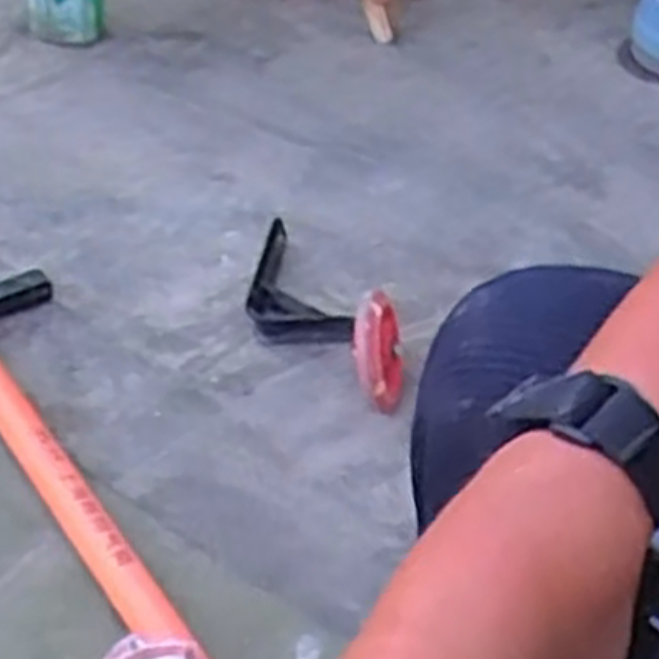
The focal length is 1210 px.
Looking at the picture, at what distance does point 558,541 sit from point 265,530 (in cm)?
70.5

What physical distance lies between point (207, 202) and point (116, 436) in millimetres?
356

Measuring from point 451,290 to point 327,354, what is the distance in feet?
0.586

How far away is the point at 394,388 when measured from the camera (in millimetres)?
1091

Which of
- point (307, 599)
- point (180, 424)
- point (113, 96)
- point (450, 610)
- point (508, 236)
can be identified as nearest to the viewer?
point (450, 610)

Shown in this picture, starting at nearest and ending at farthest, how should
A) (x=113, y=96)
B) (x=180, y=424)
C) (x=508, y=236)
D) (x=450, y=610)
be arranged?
(x=450, y=610), (x=180, y=424), (x=508, y=236), (x=113, y=96)

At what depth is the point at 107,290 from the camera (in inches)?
47.72

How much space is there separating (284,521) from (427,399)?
0.533 metres

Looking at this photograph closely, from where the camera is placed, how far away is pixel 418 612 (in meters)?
0.303

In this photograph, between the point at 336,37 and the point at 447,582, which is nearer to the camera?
the point at 447,582

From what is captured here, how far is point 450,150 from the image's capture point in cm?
140.3

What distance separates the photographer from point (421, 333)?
1.158m

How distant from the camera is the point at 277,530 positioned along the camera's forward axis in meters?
1.002

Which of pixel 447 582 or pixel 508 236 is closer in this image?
pixel 447 582

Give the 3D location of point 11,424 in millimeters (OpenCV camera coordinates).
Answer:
(-272, 81, 1044)

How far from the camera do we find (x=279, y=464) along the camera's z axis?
3.448ft

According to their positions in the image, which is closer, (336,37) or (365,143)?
(365,143)

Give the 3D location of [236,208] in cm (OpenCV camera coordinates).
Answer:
(-10.2, -13.2, 131.7)

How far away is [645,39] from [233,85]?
50.8 centimetres

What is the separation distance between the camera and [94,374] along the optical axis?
44.09 inches

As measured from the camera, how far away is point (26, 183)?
4.459 ft

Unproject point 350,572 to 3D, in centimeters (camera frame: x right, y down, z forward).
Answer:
(1.7, 19.2, 97.0)

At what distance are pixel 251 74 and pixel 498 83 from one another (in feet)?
1.020
